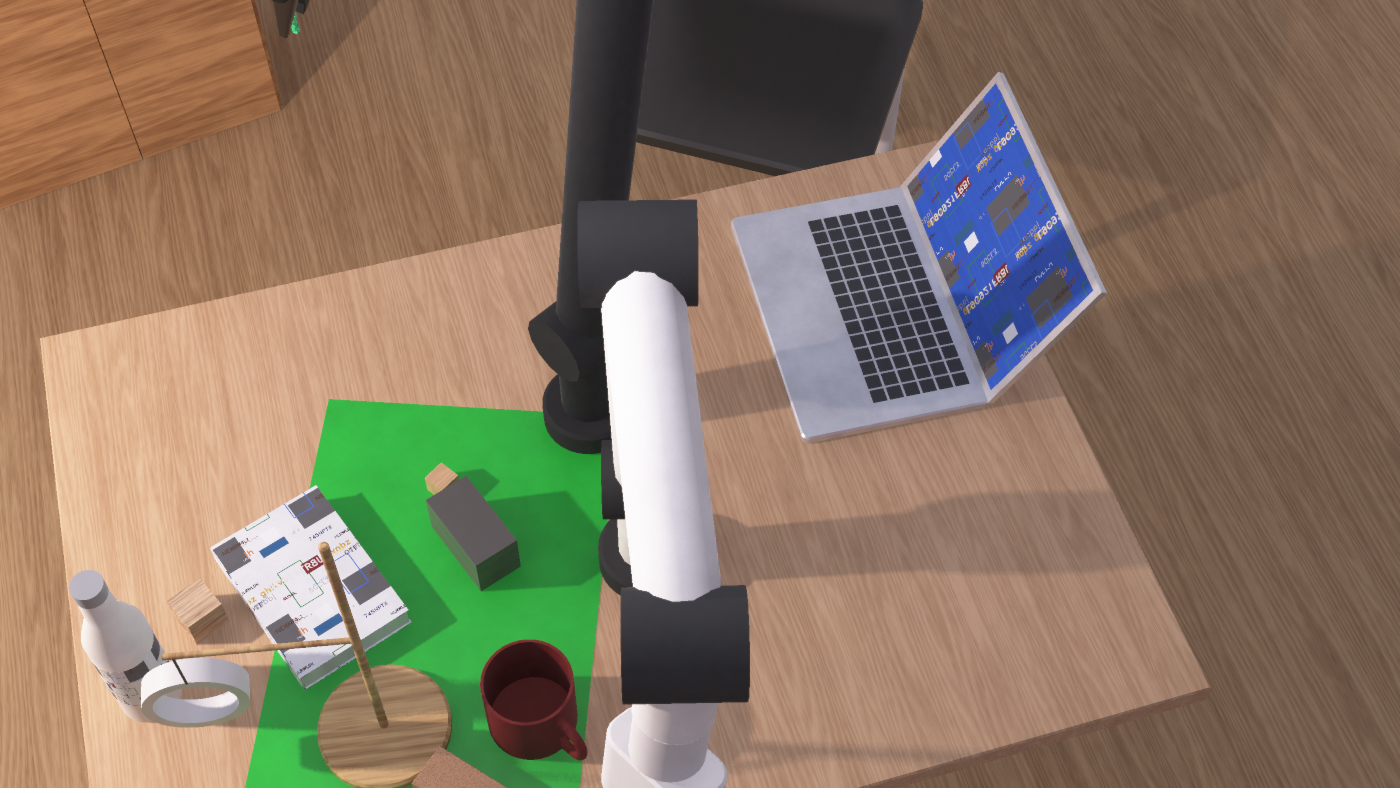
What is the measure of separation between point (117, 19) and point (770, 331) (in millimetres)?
1434

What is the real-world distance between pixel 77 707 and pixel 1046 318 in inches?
59.43

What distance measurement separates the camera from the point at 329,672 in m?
1.740

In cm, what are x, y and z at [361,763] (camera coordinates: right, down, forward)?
(-32.4, 35.4, 167.3)

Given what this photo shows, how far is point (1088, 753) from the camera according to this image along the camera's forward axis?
2483mm

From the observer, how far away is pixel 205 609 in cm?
173.5

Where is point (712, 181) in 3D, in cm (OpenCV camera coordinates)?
(2.2, -37.3, 306.7)

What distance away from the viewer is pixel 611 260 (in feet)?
3.923

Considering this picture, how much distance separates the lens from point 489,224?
3.006 meters

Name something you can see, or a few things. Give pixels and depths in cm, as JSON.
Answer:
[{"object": "book", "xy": [301, 586], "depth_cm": 176.2}, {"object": "cube", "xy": [198, 611], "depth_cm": 173.4}]

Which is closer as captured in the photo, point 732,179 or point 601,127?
point 601,127

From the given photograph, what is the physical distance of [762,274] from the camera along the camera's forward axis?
2013mm

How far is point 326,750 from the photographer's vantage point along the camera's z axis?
168.0cm

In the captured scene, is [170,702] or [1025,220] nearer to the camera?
[170,702]

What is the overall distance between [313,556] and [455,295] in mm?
375

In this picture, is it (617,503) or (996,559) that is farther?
(996,559)

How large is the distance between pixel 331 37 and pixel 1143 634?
2070 mm

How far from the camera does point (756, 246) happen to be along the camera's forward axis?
203.6 centimetres
